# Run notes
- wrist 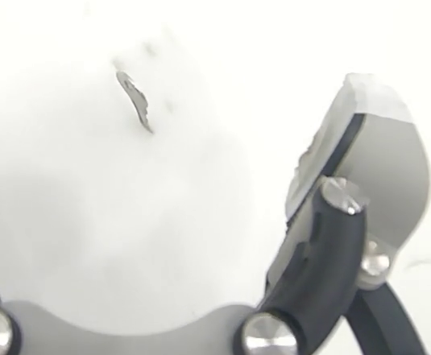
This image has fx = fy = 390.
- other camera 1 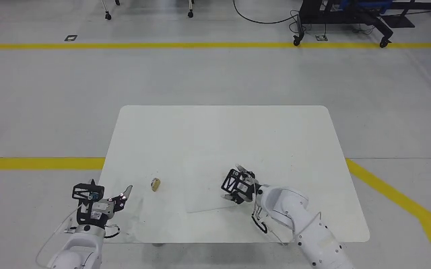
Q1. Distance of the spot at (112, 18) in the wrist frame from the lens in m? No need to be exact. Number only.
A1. 0.16

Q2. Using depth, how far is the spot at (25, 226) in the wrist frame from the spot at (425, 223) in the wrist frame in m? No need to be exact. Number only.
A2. 0.19

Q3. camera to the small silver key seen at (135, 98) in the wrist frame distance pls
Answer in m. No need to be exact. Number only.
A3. 0.16

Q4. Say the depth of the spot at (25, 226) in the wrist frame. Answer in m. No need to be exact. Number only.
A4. 0.15

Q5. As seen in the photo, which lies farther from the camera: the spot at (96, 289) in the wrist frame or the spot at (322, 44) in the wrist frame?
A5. spot at (322, 44) in the wrist frame

